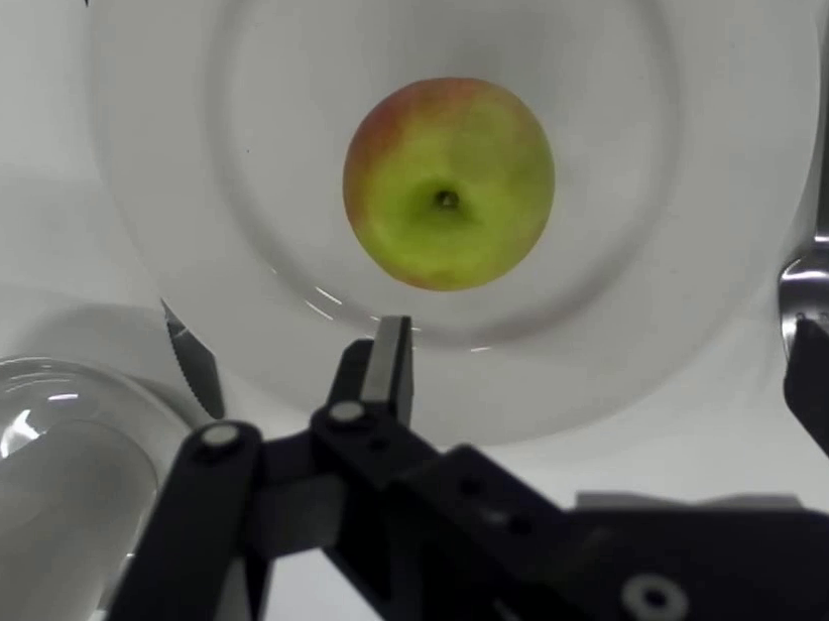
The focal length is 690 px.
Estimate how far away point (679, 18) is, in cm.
23.9
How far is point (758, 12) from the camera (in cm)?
23.0
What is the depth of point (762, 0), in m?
0.228
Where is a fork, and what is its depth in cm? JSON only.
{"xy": [814, 276], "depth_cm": 26.7}
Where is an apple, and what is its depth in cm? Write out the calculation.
Pixel: (451, 173)
Opposite edges: (448, 78), (448, 290)
Size in the image = 290 − 78 = 212 px
Real size ≈ 6.6 cm
Depth = focal length × real size ÷ size in the image = 690 × 6.6 ÷ 212 = 21.5 cm
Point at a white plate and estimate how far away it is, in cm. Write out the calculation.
Pixel: (280, 7)
Opposite edges: (103, 169), (806, 169)
Size in the image = 806 − 103 = 703 px
Real size ≈ 26.1 cm
Depth = focal length × real size ÷ size in the image = 690 × 26.1 ÷ 703 = 25.6 cm
